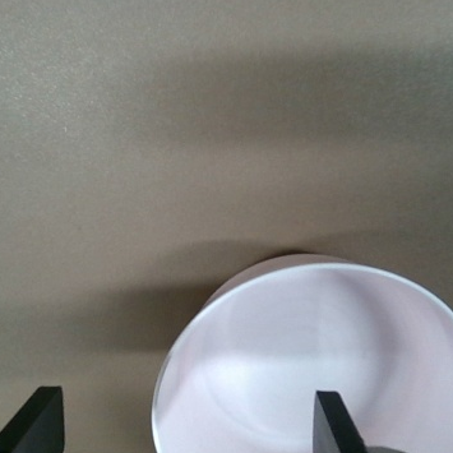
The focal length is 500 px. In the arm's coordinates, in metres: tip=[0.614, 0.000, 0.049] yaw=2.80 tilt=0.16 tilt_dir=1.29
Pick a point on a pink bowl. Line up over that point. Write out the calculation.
Pink bowl: at (318, 373)
Going straight down, the gripper lands at: (193, 367)
Gap right in the picture ≈ 0.053 m
Gap up in the picture ≈ -0.010 m
Picture right, in the arm's axes = (cos(yaw), sin(yaw)) = (cos(2.80), sin(2.80)) = (-0.942, 0.335)
Picture up, in the arm's axes = (-sin(yaw), cos(yaw)) = (-0.335, -0.942)
Move = gap right × picture right + gap up × picture up = 0.053 × (-0.942, 0.335) + (-0.010) × (-0.335, -0.942) = (-0.047, 0.027) m
Goal = tip + move = (0.614, 0.000) + (-0.047, 0.027) = (0.567, 0.027) m
Distance to move = √((-0.047)² + 0.027²) = 0.054 m
Lined up to begin with (within 0.02 m)? 0.054 ≥ 0.02, so no
